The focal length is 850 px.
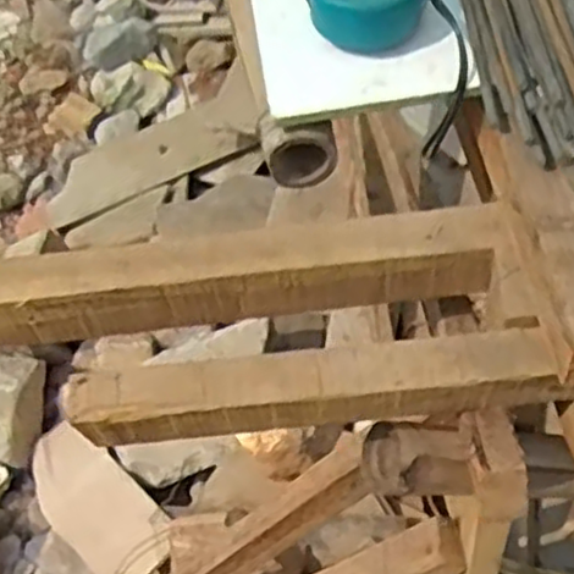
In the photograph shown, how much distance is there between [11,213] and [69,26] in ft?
2.276

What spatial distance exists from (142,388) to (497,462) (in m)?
0.223

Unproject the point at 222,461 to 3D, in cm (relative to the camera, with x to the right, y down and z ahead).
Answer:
(-10.1, 27.8, 135.7)

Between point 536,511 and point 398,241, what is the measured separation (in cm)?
94.1

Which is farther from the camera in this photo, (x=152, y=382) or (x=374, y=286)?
(x=374, y=286)

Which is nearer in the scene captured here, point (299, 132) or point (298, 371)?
point (298, 371)

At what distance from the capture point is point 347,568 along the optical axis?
104.7cm

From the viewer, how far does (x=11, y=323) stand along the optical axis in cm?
59.2

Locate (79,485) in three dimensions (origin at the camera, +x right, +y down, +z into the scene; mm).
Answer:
(-319, 310, 1343)

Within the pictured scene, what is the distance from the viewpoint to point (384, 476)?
59.2cm

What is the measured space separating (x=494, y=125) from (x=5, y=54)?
1846 mm

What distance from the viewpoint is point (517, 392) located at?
0.538 metres

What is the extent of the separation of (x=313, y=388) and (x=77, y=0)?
6.795ft

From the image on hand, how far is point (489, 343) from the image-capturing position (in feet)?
1.721

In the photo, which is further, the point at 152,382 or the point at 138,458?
the point at 138,458

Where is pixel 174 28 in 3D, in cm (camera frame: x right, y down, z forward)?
(-26.7, -61.9, 212.6)

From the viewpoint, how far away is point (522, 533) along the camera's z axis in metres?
1.315

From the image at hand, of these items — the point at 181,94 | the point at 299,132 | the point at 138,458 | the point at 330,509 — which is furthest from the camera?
the point at 181,94

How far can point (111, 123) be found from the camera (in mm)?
1979

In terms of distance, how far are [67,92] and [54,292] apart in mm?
1608

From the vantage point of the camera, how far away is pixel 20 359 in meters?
1.511

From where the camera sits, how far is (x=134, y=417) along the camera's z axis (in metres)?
0.525

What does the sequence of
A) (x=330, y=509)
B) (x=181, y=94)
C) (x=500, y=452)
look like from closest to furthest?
(x=500, y=452)
(x=330, y=509)
(x=181, y=94)
